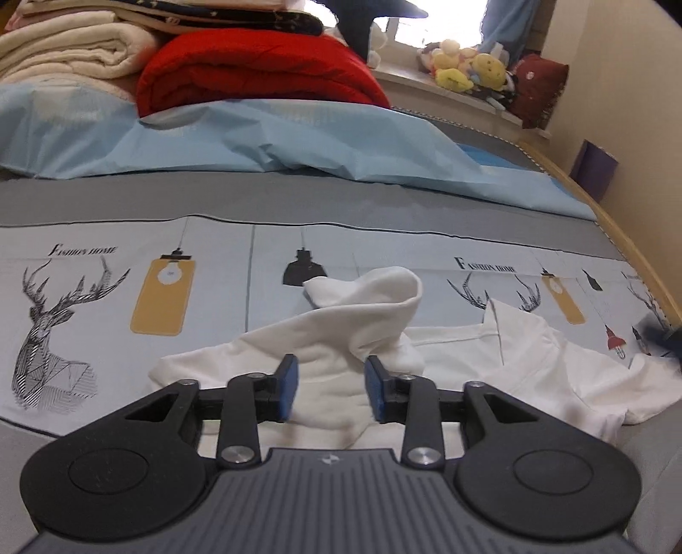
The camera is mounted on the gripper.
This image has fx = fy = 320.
How far are the spot at pixel (169, 67) and the spot at pixel (301, 125) from each other (cm)?
28.0
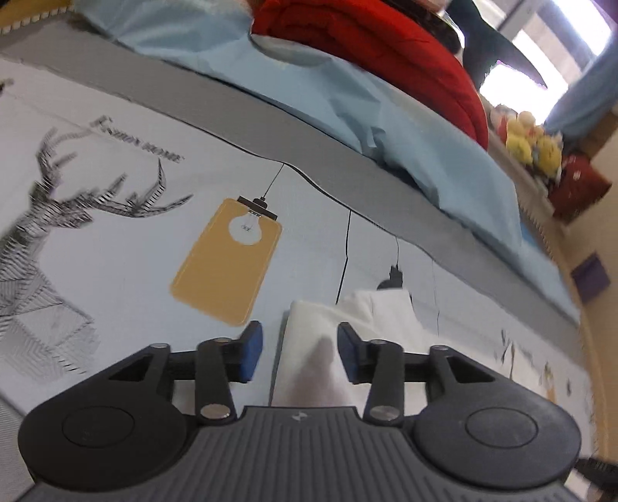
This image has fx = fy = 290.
How far are the spot at pixel (127, 244) and the spot at pixel (485, 276) from each other (cm)?
45.7
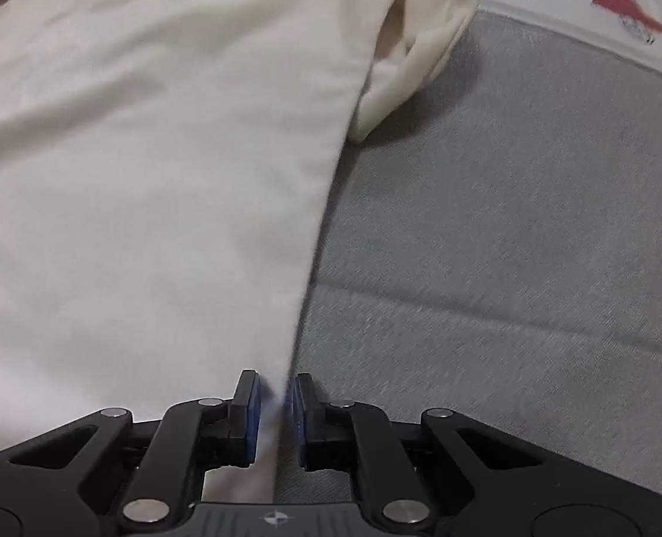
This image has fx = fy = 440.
How far are the spot at pixel (285, 296) and the spot at pixel (295, 319) from each other (cm)?
1.0
